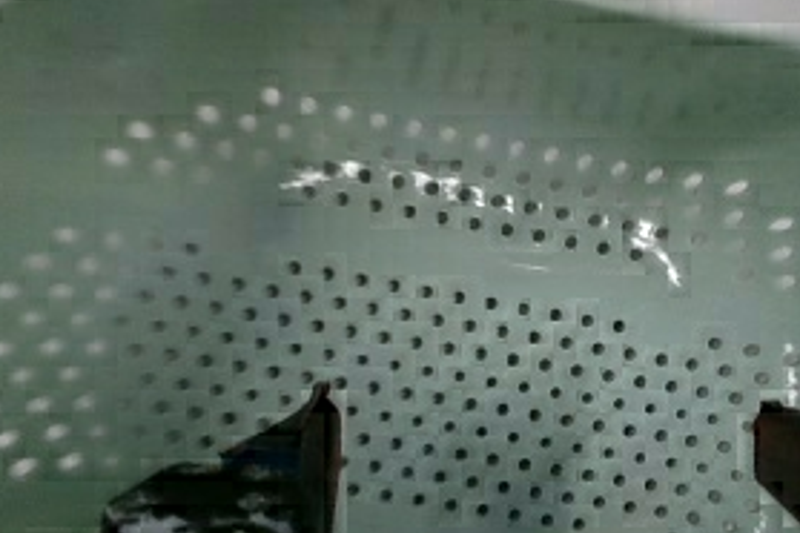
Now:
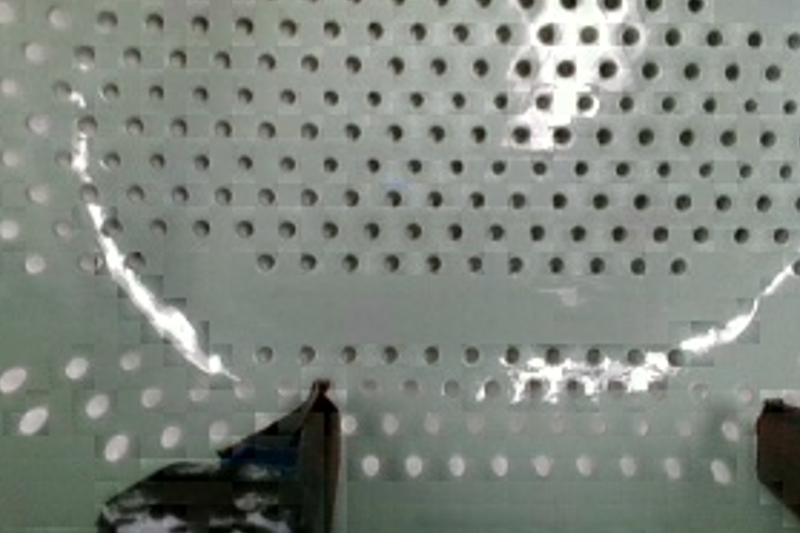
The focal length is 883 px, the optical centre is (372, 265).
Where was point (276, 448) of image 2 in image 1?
on the gripper
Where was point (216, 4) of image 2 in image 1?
out of view
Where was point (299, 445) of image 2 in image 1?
on the gripper
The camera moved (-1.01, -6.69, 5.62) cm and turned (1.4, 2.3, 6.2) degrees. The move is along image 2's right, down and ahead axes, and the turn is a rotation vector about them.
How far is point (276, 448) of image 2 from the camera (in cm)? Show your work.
Match in image 1: it moves with the camera, so can't triangulate
Depth ≈ 13.3 cm
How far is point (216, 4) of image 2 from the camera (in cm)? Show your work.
Match in image 1: out of view, so can't triangulate
Depth ≈ 17.5 cm
